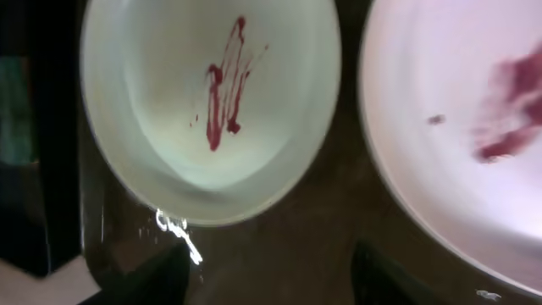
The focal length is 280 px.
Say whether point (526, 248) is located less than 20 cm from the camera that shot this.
Yes.
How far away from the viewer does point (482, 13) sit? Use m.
0.115 m or so.
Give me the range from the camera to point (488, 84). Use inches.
4.7 in, roughly.
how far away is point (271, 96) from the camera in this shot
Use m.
I'd estimate 0.168 m.
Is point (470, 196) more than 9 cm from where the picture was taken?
Yes.
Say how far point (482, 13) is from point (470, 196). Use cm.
~8.2 cm
